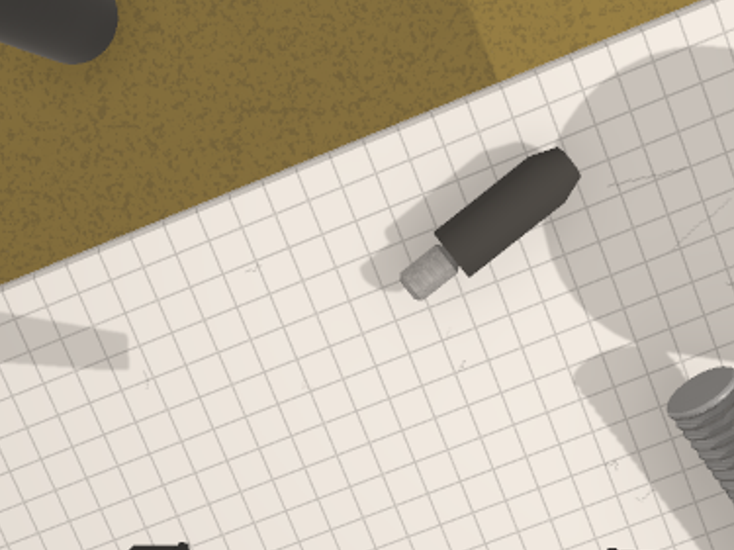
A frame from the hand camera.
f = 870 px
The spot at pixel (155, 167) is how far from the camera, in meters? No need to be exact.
0.84 metres

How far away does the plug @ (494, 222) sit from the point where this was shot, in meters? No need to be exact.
0.21 metres

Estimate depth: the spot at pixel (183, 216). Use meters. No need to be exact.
0.23 metres

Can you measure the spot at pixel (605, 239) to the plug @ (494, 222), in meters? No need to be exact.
0.03 metres

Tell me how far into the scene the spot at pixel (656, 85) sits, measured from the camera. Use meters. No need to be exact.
0.22 metres

